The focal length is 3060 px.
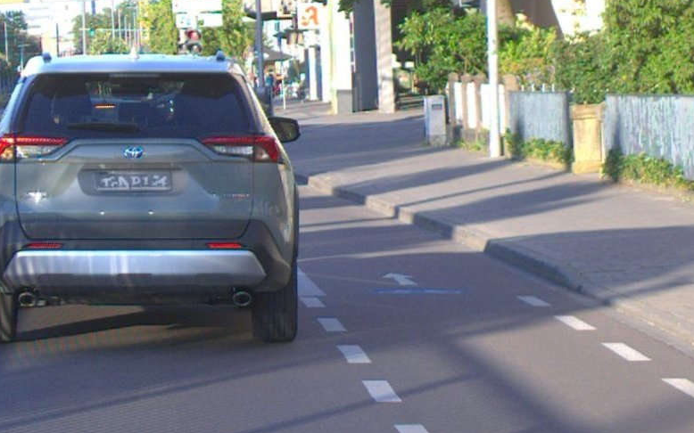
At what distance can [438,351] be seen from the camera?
58.4 feet

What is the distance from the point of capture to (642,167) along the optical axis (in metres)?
37.6

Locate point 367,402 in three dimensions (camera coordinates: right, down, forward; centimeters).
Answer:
(10, 90, 1504)

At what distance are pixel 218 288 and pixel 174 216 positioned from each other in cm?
45

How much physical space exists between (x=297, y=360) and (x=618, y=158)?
24675mm

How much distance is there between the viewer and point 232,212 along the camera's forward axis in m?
16.1

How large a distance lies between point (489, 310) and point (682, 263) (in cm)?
367

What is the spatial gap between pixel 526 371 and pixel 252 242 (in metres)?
1.64

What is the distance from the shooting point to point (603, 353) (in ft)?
58.1

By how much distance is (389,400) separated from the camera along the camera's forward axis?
597 inches

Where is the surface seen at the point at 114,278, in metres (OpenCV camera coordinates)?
(-1.22, 0.33, 16.09)

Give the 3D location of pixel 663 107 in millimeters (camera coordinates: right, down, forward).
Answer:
(3700, -1274, 36151)

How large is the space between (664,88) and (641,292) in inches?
590

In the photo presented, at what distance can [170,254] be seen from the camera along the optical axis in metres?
16.2

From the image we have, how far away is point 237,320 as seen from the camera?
54.7 feet

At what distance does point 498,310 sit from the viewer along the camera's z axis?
2116 cm

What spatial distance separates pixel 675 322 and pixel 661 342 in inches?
36.7

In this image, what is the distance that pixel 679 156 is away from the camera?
35.1 m
